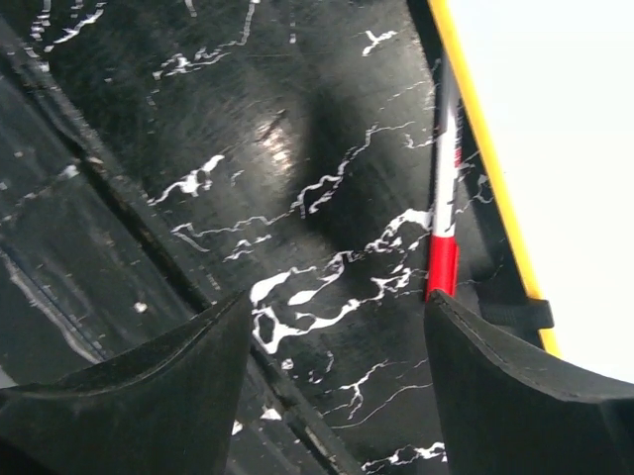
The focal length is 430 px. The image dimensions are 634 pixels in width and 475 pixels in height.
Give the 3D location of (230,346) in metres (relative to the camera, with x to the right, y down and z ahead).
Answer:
(-0.024, 0.030, 0.121)

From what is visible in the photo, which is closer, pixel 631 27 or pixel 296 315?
pixel 631 27

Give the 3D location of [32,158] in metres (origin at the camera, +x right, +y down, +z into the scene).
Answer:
(-0.139, -0.038, 0.217)

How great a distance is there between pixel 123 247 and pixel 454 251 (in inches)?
6.59

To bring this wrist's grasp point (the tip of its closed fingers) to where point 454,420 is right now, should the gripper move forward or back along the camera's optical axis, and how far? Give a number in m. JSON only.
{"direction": "back", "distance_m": 0.042}

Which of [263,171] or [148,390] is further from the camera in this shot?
[263,171]

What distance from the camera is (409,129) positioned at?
19.2cm

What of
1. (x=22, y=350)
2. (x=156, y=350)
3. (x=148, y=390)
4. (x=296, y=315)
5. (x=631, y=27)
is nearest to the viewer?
(x=148, y=390)

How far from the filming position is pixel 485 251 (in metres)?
0.206

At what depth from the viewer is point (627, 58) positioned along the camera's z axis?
125 millimetres

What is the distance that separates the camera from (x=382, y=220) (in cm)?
20.7

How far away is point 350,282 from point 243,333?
9.1cm

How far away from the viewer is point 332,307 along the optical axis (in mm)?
225

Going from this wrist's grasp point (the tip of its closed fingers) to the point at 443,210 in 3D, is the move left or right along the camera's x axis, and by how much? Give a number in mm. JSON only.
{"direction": "right", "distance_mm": 50}

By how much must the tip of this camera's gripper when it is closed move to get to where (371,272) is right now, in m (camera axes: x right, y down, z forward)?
(0.021, -0.003, 0.067)

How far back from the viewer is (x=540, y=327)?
177 mm

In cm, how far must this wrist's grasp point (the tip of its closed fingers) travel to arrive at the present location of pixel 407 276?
7.7

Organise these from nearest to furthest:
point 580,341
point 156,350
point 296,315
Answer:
1. point 156,350
2. point 580,341
3. point 296,315

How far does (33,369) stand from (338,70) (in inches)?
9.37

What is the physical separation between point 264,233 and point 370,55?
0.096 meters

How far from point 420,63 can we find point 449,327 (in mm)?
122

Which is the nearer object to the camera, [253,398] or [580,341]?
[580,341]

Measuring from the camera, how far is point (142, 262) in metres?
0.229

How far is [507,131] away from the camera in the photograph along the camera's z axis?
15.5 cm

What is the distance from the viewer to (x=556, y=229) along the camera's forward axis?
16.0 centimetres

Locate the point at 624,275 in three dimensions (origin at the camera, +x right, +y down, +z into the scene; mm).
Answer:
(115, 14, 153)

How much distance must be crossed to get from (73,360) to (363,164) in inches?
7.76
